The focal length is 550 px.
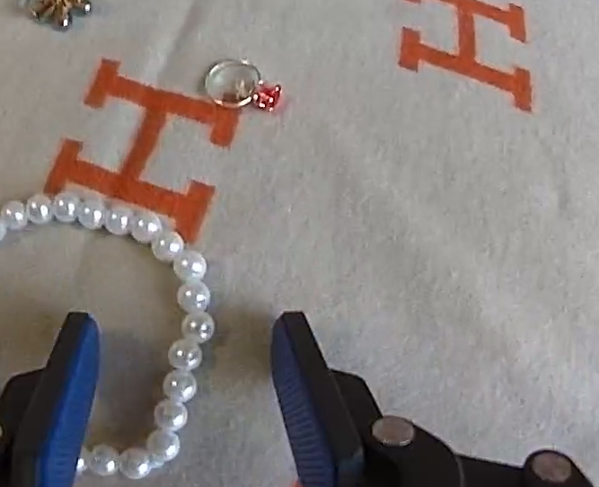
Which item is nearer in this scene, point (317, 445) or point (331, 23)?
point (317, 445)

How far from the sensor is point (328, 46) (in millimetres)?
159

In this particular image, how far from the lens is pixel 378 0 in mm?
166

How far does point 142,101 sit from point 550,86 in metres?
0.130

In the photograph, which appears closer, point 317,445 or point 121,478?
point 317,445

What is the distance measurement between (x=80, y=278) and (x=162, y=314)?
0.077 ft

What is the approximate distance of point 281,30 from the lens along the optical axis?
0.522 feet

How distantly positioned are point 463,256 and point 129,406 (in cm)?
9.3

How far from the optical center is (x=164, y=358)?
12.8 centimetres

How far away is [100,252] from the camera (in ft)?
0.439

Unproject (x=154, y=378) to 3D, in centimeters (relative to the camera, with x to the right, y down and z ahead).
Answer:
(-3.4, 3.3, 12.6)

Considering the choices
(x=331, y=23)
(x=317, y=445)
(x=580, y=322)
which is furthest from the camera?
(x=331, y=23)

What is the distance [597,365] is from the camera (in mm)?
138

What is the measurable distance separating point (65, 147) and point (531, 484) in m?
0.137

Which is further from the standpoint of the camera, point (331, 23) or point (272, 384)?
point (331, 23)

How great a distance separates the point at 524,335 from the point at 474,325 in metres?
0.016

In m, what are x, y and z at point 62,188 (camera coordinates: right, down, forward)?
(-0.063, -0.014, 0.138)

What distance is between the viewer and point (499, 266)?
0.143m

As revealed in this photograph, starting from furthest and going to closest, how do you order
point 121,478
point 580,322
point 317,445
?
point 580,322
point 121,478
point 317,445

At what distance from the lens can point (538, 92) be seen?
0.531ft

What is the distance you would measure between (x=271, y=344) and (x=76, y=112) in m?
0.085

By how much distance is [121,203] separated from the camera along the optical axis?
138 mm

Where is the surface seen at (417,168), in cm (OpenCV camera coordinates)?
(3.3, -2.0, 14.9)
